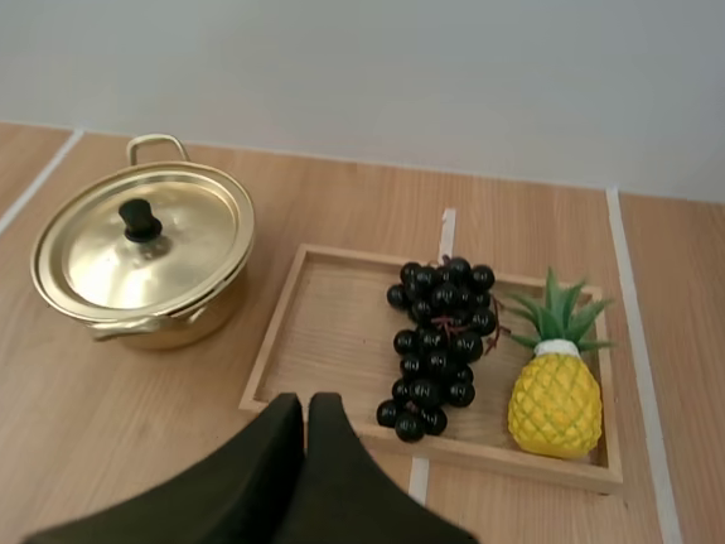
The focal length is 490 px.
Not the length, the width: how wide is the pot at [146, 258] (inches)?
6.5 inches
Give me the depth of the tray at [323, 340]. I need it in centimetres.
40.0 centimetres
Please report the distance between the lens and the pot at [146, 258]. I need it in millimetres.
367 millimetres
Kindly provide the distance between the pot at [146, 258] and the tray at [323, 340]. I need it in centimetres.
15.0 centimetres
